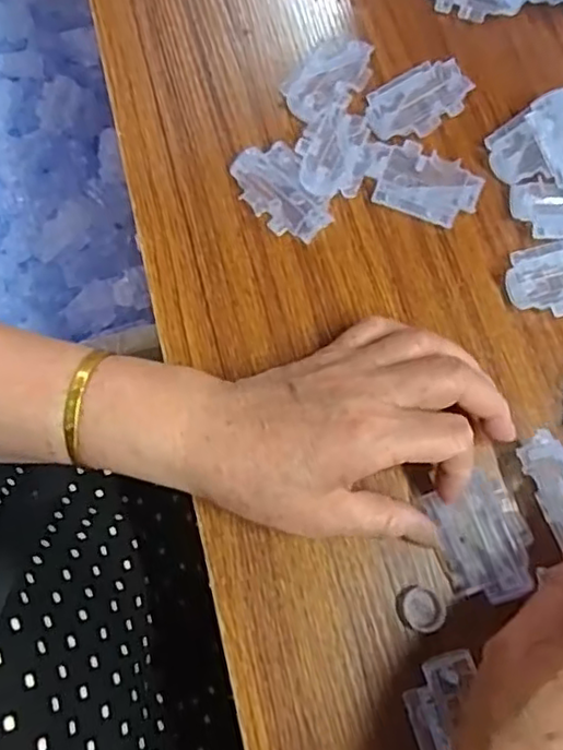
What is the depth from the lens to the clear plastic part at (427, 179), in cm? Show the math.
Edges: (374, 164), (478, 203)
Physical span across the view ~ 6.8 cm
Span in the image = sqrt((478 - 374)**2 + (203 - 164)**2) = 111 px
Focal length ~ 690 px
Depth = focal length * physical span / span in the image = 690 * 6.8 / 111 = 42.3 cm
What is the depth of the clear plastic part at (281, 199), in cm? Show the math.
Edges: (251, 147), (310, 242)
Physical span across the view ~ 6.8 cm
Span in the image = sqrt((310 - 251)**2 + (242 - 147)**2) = 112 px
Depth = focal length * physical span / span in the image = 690 * 6.8 / 112 = 41.9 cm
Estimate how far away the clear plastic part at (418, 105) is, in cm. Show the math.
Edges: (371, 131), (464, 74)
Physical span across the view ~ 7.0 cm
Span in the image = sqrt((464 - 371)**2 + (131 - 74)**2) = 109 px
Depth = focal length * physical span / span in the image = 690 * 7.0 / 109 = 44.3 cm
